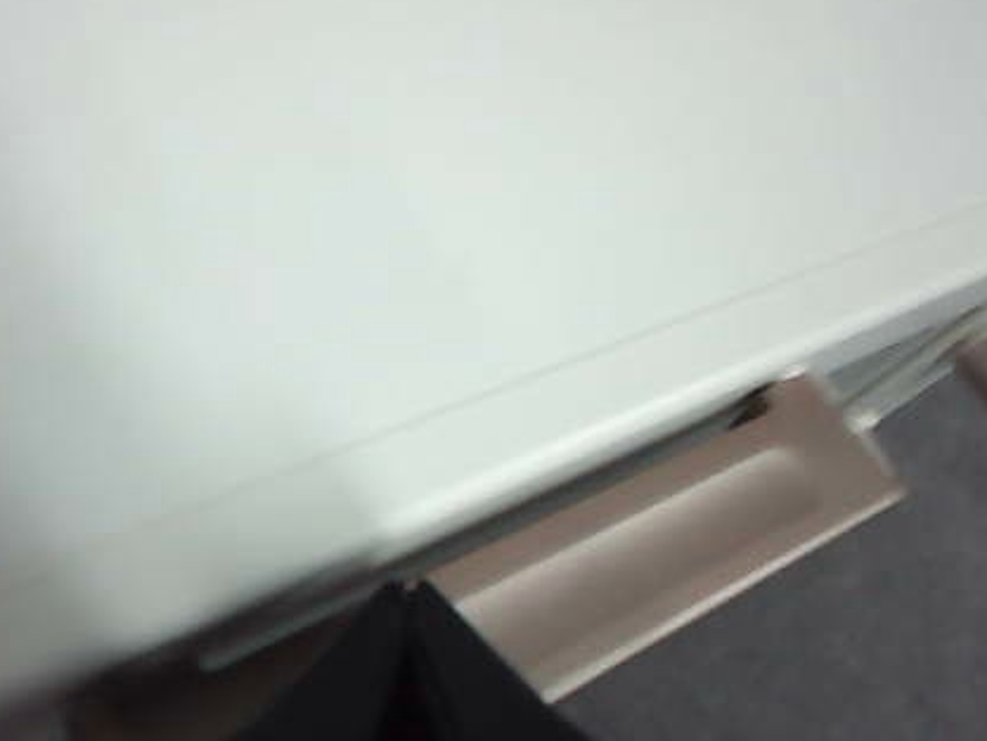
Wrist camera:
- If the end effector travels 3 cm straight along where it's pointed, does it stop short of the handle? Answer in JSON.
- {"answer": true}
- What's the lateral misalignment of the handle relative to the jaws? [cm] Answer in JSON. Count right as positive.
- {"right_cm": 4.0}
